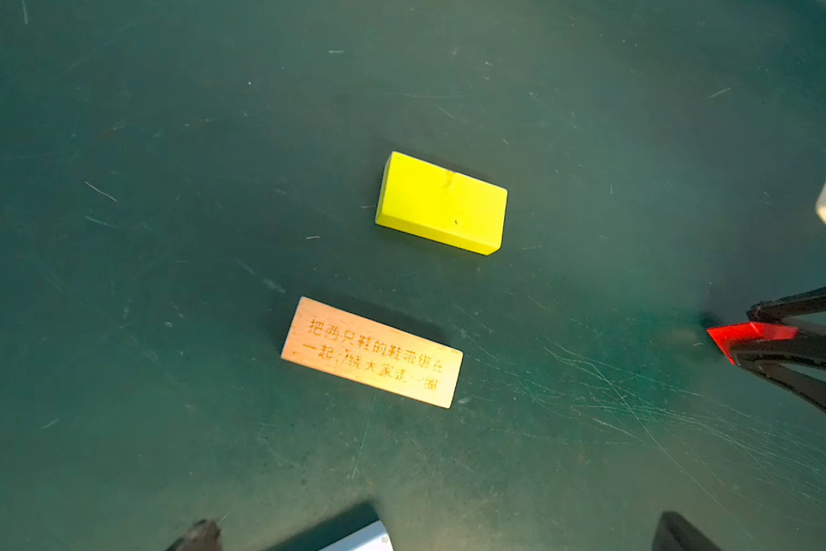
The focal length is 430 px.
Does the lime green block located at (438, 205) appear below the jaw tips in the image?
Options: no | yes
no
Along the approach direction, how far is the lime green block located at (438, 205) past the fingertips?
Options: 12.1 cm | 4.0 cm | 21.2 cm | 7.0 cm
12.1 cm
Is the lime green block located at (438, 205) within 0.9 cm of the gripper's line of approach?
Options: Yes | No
No
